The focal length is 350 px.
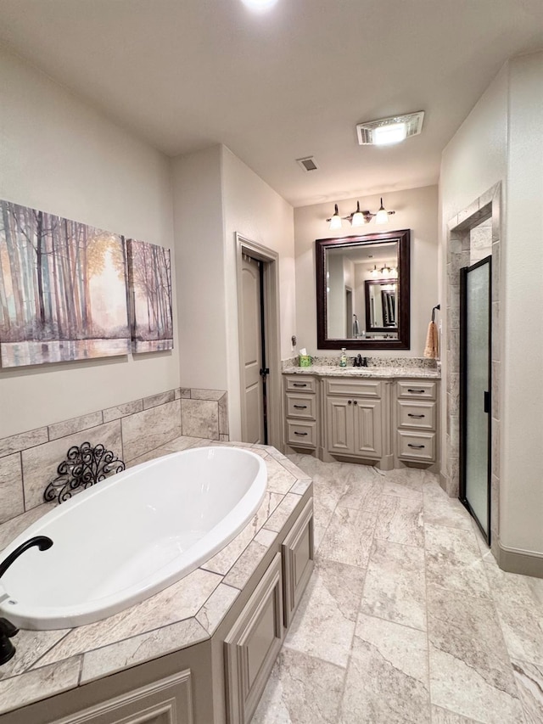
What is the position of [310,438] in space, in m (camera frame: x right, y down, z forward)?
(0.42, 0.82, 3.69)

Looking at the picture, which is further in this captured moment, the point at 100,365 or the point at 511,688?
the point at 100,365

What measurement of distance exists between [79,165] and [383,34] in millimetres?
1726

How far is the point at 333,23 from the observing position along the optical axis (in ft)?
5.12

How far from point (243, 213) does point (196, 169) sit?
18.6 inches

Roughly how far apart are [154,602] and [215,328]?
6.15ft

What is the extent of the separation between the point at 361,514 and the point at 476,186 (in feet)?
7.87

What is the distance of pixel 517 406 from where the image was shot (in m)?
1.90

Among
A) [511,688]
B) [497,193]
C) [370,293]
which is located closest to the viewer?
[511,688]

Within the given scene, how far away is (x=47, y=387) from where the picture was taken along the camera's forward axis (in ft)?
6.01

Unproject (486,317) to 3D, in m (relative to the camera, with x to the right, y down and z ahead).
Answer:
(1.38, -0.28, 2.22)

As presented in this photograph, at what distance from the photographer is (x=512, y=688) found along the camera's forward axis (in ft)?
4.42

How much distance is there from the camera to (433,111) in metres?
2.25

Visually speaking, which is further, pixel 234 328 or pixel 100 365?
pixel 234 328

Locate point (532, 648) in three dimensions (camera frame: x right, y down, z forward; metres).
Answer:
(1.14, 1.25, 1.51)

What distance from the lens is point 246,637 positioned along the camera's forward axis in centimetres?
118

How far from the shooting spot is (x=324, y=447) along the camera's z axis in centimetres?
361

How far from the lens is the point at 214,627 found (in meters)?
1.01

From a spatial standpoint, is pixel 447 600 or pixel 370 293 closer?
pixel 447 600

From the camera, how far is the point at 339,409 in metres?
3.51

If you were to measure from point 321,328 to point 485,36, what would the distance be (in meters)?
2.68

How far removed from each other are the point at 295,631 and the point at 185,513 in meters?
0.91

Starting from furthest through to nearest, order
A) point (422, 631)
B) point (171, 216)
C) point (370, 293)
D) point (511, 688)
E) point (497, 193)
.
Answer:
point (370, 293)
point (171, 216)
point (497, 193)
point (422, 631)
point (511, 688)
